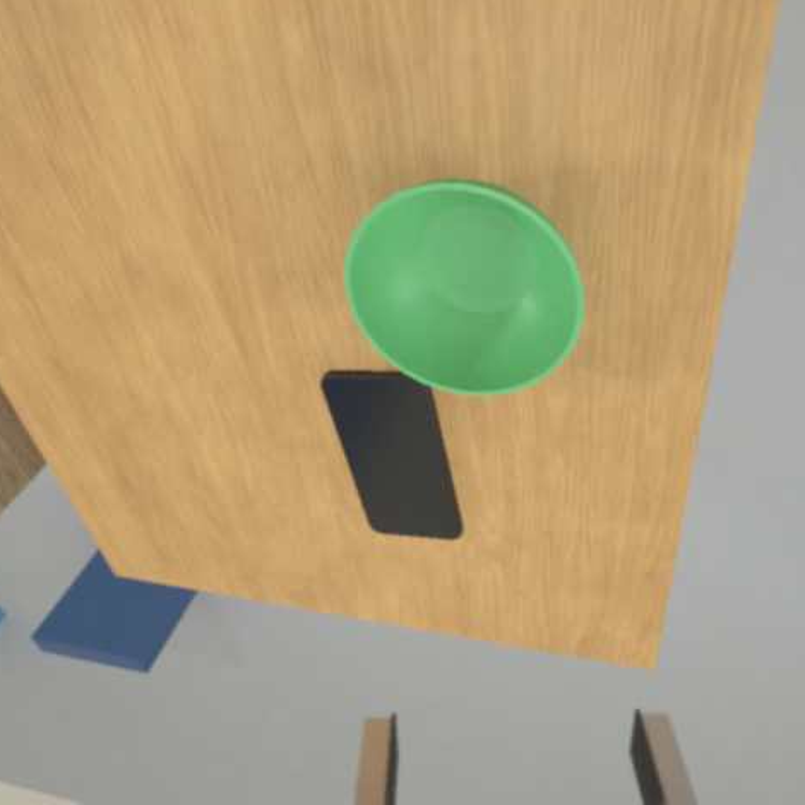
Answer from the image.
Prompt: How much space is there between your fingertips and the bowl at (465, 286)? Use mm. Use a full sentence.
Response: Distance from the claw tips to the bowl at (465, 286) is estimated at 290 mm.

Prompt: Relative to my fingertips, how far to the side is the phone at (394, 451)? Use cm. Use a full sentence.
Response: For the fingers to line up with the phone at (394, 451), the hand should shift 4.6 cm to the left.

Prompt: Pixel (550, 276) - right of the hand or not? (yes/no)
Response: Yes

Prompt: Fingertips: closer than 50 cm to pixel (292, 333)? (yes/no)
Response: Yes

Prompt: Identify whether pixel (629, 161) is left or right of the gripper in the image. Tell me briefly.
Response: Measured against the claw, pixel (629, 161) lies right.

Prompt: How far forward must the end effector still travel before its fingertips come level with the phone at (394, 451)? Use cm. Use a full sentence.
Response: The approach depth from the fingertips to the phone at (394, 451) is about 33.0 cm.

